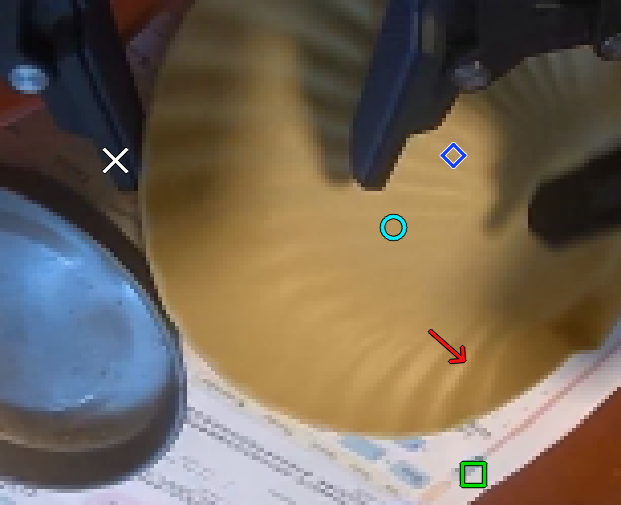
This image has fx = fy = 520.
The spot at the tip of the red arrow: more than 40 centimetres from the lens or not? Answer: Nope
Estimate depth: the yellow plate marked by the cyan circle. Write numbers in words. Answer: Fifteen centimetres
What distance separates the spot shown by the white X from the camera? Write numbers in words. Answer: Ten centimetres
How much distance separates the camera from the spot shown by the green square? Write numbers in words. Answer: Twenty-two centimetres
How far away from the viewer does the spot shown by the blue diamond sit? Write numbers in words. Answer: Fourteen centimetres
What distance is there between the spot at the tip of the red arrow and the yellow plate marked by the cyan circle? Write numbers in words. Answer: Five centimetres
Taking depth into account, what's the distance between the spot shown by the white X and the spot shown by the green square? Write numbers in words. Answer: Twenty centimetres
